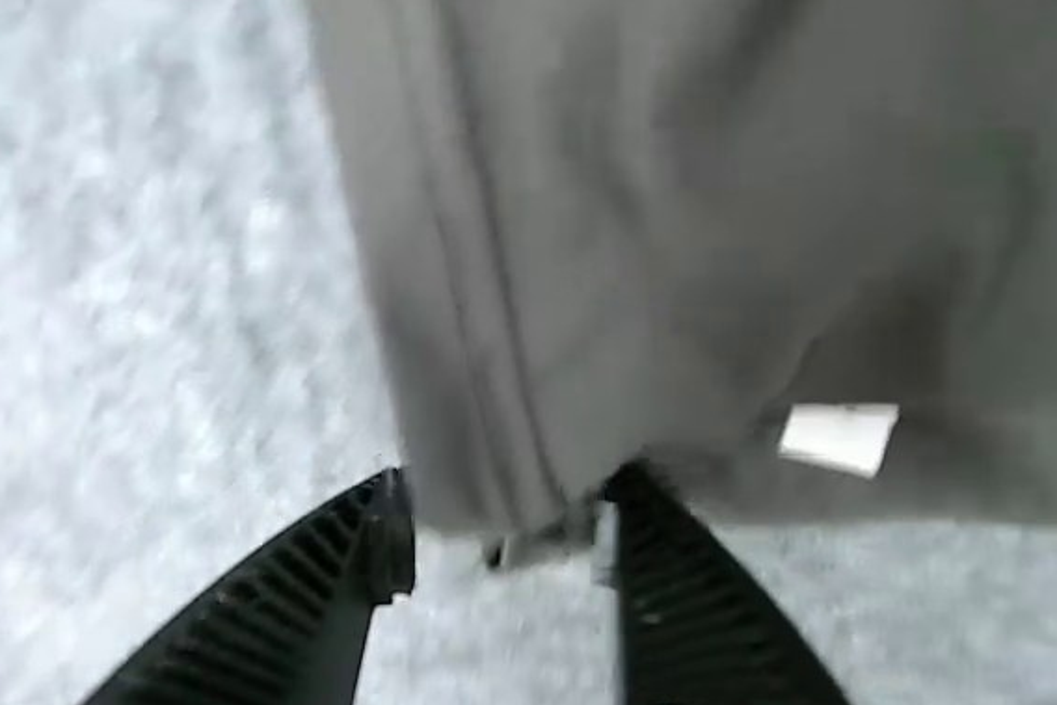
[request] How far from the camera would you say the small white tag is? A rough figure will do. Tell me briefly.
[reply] Somewhere near 13 centimeters.
